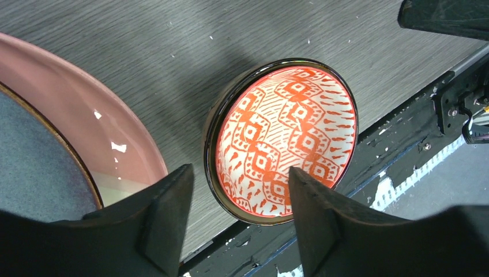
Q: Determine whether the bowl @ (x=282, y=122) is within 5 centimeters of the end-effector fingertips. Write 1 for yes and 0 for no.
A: 0
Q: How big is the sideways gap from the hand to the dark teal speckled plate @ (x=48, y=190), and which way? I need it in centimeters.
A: 10.2 left
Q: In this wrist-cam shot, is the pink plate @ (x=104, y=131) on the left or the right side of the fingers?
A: left
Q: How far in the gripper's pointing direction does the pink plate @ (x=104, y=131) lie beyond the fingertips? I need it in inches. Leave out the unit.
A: 0.6
